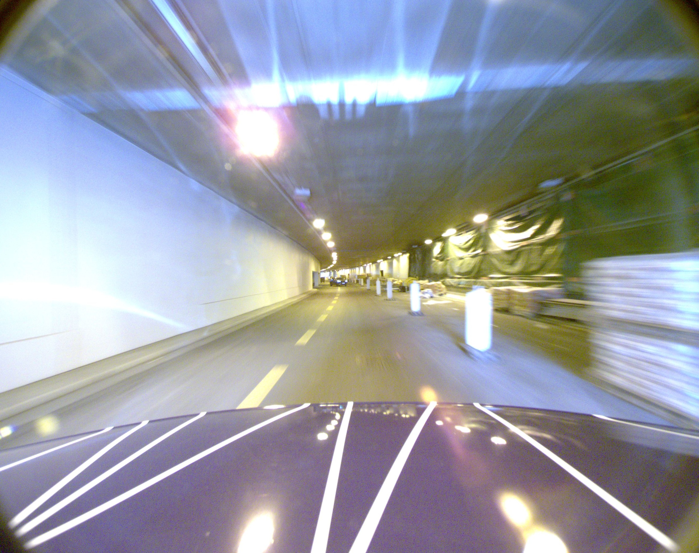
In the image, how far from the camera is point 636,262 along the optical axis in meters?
6.25

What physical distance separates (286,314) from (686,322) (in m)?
11.2

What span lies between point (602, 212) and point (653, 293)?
256 inches

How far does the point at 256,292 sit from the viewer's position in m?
11.6

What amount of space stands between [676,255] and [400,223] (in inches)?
366

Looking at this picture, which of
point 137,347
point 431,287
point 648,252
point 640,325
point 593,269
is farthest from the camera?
point 431,287

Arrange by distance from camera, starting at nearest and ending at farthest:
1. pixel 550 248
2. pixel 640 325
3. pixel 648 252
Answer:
pixel 640 325
pixel 648 252
pixel 550 248

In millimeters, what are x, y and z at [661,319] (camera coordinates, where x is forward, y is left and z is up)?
(2415, -3053, -391)

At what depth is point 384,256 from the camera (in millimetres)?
37962

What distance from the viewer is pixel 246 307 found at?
10382 millimetres

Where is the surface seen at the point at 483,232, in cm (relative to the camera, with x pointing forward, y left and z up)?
(1327, -719, 251)

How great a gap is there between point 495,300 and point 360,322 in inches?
213

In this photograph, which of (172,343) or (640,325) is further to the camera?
(172,343)

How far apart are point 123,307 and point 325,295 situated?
56.3 ft

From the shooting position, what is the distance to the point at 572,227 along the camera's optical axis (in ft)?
26.0

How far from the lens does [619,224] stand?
21.4 ft

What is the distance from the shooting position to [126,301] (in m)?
5.03

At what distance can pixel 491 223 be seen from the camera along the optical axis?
12.6 m

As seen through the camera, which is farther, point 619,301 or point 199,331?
point 199,331

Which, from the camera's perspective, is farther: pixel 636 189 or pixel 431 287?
pixel 431 287

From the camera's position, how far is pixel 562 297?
7.97 m

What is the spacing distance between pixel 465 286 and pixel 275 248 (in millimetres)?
11937

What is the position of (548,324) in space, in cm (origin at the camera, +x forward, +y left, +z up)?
(766, -617, -140)
